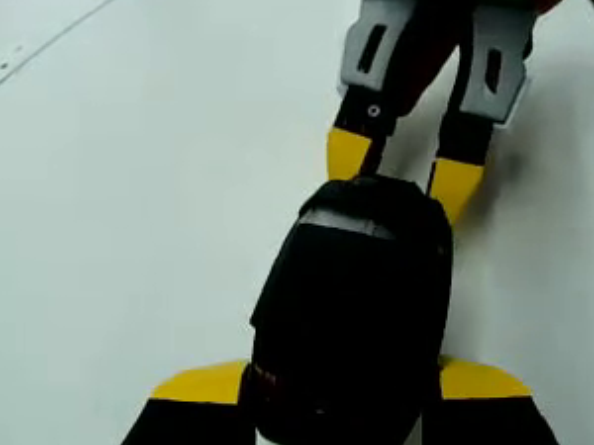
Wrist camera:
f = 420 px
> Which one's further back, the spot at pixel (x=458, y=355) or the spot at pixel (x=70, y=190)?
The spot at pixel (x=70, y=190).
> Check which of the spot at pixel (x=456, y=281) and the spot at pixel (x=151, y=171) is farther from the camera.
The spot at pixel (x=151, y=171).
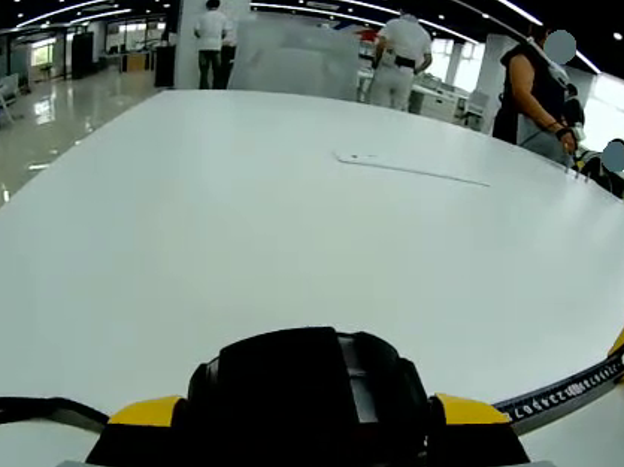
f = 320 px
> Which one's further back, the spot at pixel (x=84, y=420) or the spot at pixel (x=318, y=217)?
The spot at pixel (x=318, y=217).
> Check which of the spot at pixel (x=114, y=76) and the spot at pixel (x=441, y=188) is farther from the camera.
The spot at pixel (x=114, y=76).
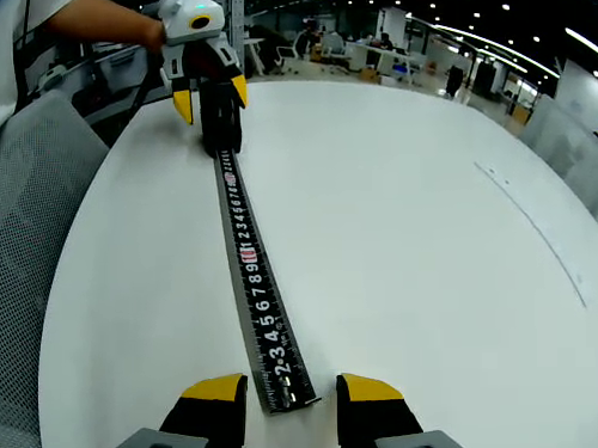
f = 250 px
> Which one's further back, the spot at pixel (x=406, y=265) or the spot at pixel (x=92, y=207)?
The spot at pixel (x=92, y=207).
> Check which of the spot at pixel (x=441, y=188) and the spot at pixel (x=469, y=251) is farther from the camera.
The spot at pixel (x=441, y=188).
